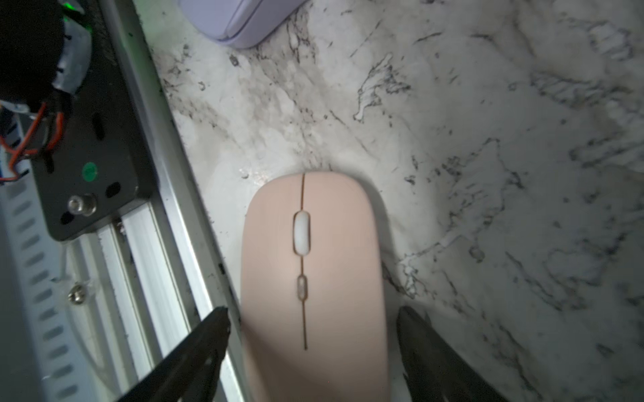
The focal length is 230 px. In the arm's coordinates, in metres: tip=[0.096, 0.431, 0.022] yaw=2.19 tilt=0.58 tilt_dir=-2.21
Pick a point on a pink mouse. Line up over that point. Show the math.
Pink mouse: at (313, 265)
Going straight down, the gripper lands at: (317, 327)
Gap right in the image ≈ 0.000 m
Gap up in the image ≈ 0.026 m
Image right, in the arm's axes = (cos(yaw), sin(yaw)) = (cos(2.19), sin(2.19)) = (-0.580, 0.814)
Image up, in the arm's axes = (-sin(yaw), cos(yaw)) = (-0.814, -0.580)
Move = gap right * image right + gap up * image up = 0.000 * (-0.580, 0.814) + 0.026 * (-0.814, -0.580) = (-0.021, -0.015) m
New position = tip + move = (0.096, 0.431) + (-0.021, -0.015) = (0.075, 0.416) m
Length of the move = sqrt((-0.021)^2 + (-0.015)^2) = 0.026 m
Lined up to begin with (within 0.02 m)? 0.026 >= 0.02, so no
